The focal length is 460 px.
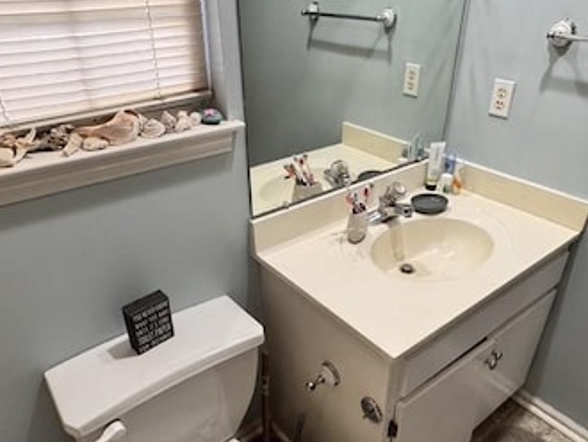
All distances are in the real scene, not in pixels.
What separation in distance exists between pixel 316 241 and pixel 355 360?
0.41 metres

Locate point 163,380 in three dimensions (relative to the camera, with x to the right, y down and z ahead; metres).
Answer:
(-0.28, 0.35, 0.98)

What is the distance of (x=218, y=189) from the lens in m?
1.15

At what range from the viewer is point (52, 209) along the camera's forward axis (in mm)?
929

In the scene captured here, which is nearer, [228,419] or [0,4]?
[0,4]

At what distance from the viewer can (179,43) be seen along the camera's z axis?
1.05 m

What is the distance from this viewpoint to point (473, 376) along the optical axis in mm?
1263

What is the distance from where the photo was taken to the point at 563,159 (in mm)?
1376

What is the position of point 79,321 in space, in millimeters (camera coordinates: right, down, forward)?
(-490, 234, 1042)

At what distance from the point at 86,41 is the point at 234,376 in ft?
2.68

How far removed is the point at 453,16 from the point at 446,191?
58 centimetres

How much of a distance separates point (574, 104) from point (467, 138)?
0.37 metres

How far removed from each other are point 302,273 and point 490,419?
1.07 m

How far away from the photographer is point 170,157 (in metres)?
1.03

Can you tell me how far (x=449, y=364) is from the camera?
115 centimetres

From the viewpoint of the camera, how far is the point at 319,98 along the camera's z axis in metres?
1.45

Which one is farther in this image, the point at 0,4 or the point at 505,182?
the point at 505,182

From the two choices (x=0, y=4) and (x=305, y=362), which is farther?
(x=305, y=362)

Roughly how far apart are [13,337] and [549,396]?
1737 mm

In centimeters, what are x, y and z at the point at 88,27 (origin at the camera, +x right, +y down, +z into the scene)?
(-41, -38, 93)

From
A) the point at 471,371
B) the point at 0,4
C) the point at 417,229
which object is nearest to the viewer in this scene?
the point at 0,4

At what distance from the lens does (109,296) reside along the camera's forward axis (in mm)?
1068

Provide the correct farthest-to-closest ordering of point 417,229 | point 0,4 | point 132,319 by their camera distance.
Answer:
point 417,229 > point 132,319 > point 0,4
